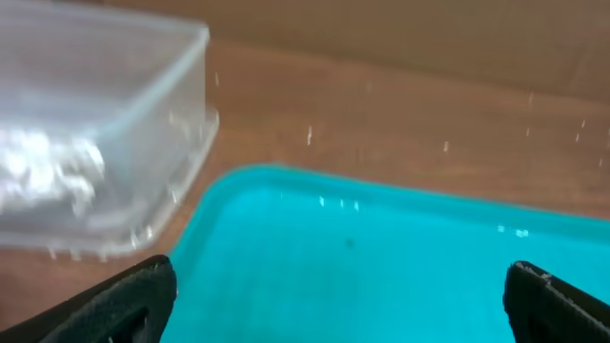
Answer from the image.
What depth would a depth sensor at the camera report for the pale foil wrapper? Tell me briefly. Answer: Estimated at 0.231 metres.
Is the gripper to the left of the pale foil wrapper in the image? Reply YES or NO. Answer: NO
